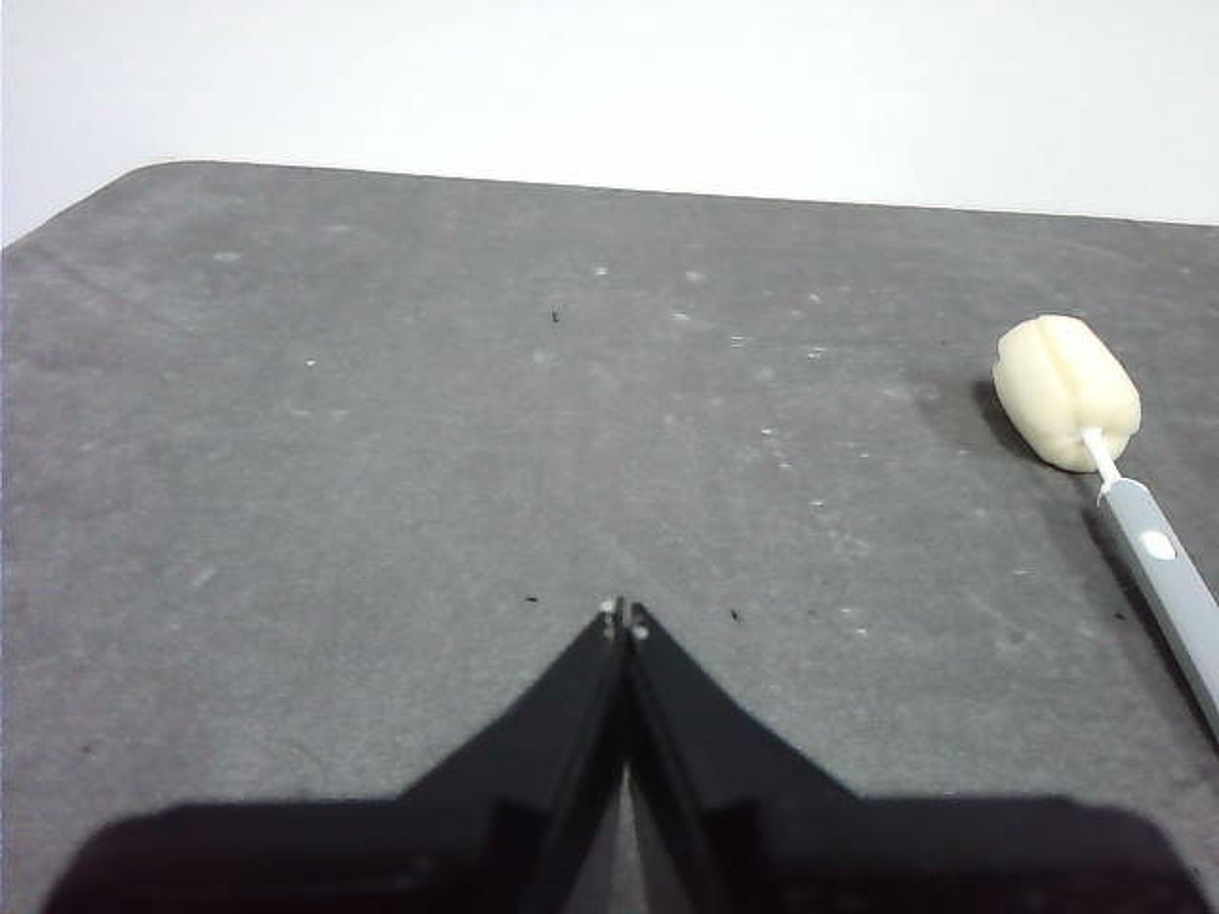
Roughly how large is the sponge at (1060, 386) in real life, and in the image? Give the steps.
Physical size ≈ 7.5 cm
Edges: (1013, 327), (1116, 455)
Apparent size = sqrt((1116 - 1013)^2 + (455 - 327)^2) = 164 px
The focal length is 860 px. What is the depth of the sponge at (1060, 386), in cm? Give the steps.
Depth = focal length * physical size / apparent size = 860 * 7.5 / 164 = 39.3 cm
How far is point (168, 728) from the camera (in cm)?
24.7
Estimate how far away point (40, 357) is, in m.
0.42
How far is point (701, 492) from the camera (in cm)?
36.7
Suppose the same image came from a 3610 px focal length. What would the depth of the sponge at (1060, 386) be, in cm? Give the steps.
Depth = focal length * physical size / apparent size = 3610 * 7.5 / 164 = 165.1 cm
